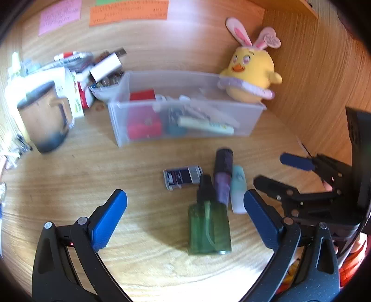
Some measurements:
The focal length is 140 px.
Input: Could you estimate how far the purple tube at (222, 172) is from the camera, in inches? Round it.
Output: 7 inches
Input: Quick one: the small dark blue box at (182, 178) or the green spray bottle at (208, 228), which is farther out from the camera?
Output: the small dark blue box
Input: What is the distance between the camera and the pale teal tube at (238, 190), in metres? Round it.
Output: 0.17 metres
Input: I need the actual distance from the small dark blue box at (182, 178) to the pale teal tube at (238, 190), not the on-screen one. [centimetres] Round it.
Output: 7 centimetres
